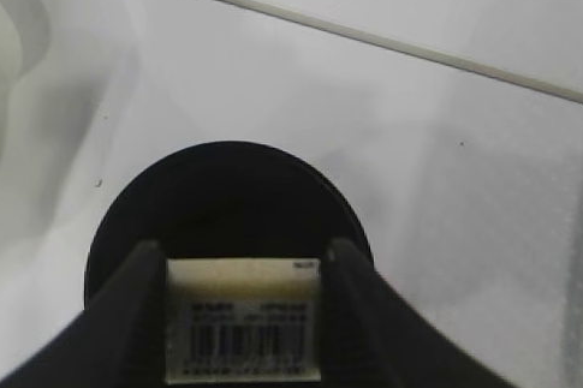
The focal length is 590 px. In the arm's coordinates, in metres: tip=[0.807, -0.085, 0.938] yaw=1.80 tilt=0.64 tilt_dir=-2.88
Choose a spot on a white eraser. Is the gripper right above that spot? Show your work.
White eraser: at (245, 321)
Spot straight below the gripper: (240, 257)
Offset right in the picture ≈ 0.000 m
Offset up in the picture ≈ -0.011 m
Picture right, in the arm's axes = (cos(yaw), sin(yaw)) = (cos(1.80), sin(1.80)) = (-0.227, 0.974)
Picture up, in the arm's axes = (-sin(yaw), cos(yaw)) = (-0.974, -0.227)
Move = offset right · picture right + offset up · picture up = 0.000 · (-0.227, 0.974) + (-0.011) · (-0.974, -0.227) = (0.011, 0.002) m
New position = tip + move = (0.807, -0.085) + (0.011, 0.002) = (0.818, -0.083) m
Length of the move = √(0.011² + 0.002²) = 0.011 m
Lined up (within 0.02 m)? 0.011 < 0.02, so yes
